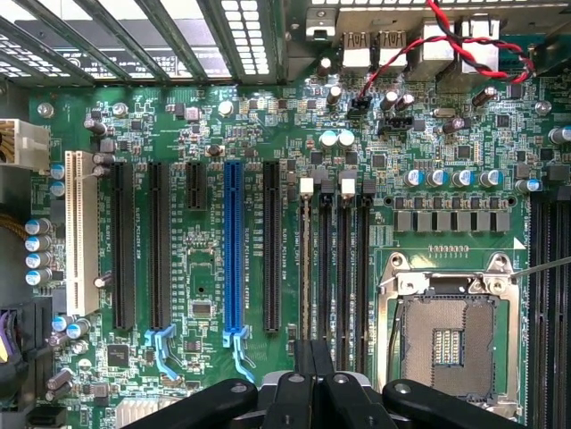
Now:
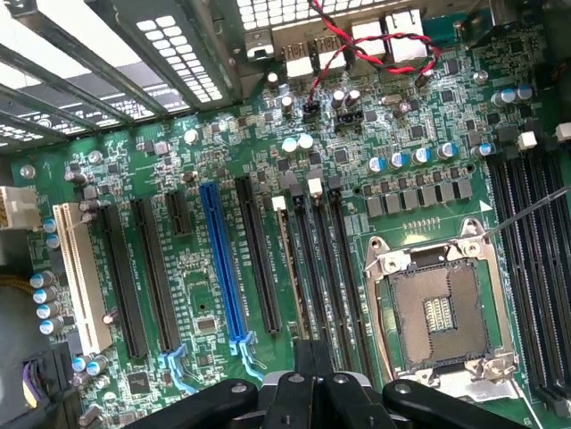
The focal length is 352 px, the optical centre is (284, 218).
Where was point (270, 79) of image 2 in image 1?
[323, 64]
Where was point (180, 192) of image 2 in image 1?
[203, 164]
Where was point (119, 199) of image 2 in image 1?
[137, 159]
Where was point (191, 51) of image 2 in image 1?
[255, 10]
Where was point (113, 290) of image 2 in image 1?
[111, 253]
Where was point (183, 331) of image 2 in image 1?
[175, 310]
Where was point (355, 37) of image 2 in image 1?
[425, 36]
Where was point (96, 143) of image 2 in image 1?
[124, 95]
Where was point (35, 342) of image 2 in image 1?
[17, 291]
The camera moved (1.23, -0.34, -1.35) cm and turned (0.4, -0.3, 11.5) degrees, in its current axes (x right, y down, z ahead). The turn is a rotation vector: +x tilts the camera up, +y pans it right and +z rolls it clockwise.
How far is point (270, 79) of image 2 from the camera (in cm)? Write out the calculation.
Same point in image 1: (323, 64)
Lens distortion: small
Without the rotation = (323, 64) rotated by (-0.4, 0.3, -11.5) degrees = (294, 62)
Shift in x = 294 - 270 = 24 px
Pixels from centre = 294 - 284 = 10 px
Depth = (focal length · move right - pixels from centre · move ahead) / shift = (352 · 1.23 - 10 · (-1.35)) / 24 = (432.96 - (-13.5)) / 24 = 446.46 / 24 = 18.6 cm
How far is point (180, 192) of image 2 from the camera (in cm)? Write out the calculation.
Same point in image 1: (203, 164)
Lens distortion: small
Without the rotation = (203, 164) rotated by (-0.4, 0.3, -11.5) degrees = (196, 184)
Shift in x = 196 - 180 = 16 px
Pixels from centre = 196 - 284 = -88 px
Depth = (focal length · move right - pixels from centre · move ahead) / shift = (352 · 1.23 - (-88) · (-1.35)) / 16 = (432.96 - 118.8) / 16 = 314.16 / 16 = 19.6 cm
